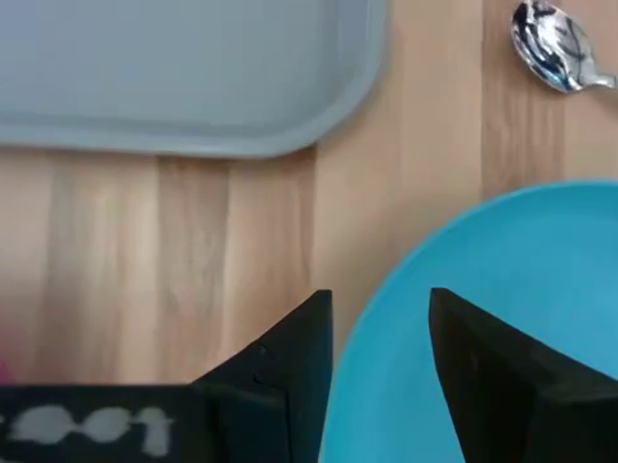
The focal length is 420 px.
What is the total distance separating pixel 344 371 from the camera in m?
0.183

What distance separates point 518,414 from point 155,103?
0.707ft

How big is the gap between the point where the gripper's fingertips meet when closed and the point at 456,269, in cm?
10.0

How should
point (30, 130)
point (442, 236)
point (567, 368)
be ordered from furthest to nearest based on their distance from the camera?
point (30, 130)
point (442, 236)
point (567, 368)

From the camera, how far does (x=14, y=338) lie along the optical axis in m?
0.212

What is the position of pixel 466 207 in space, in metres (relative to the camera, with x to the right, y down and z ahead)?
(0.084, -0.013, 0.214)

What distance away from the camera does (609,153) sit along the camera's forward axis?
8.49 inches

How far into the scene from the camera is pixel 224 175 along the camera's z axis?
0.714ft

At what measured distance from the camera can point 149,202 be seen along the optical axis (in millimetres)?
217

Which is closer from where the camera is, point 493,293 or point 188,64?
point 493,293

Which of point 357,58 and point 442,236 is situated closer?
point 442,236

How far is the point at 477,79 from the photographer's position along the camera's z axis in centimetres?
22.1

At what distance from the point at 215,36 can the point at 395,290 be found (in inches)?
6.31

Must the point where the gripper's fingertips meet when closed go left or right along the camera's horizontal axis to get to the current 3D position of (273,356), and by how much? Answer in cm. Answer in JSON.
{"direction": "left", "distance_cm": 2.6}

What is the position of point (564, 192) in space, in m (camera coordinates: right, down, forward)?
(0.121, -0.019, 0.187)

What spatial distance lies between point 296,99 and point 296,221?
0.064m

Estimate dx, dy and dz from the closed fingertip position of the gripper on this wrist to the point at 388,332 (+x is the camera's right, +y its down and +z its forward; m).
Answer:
(0.017, 0.027, 0.084)

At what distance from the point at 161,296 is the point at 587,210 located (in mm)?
214

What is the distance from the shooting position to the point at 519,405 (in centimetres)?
6.1

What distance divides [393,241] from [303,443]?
0.155 metres

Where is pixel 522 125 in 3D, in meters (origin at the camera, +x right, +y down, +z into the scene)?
(0.117, -0.058, 0.218)

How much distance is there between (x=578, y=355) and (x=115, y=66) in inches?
11.03

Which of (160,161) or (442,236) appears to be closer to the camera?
(442,236)

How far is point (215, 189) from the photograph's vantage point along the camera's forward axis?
0.217 metres

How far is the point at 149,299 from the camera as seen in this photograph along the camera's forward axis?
21.3 cm

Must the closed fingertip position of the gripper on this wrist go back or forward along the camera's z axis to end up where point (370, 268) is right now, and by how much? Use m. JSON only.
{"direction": "forward", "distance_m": 0.104}

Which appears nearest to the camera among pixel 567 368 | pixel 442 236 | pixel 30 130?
pixel 567 368
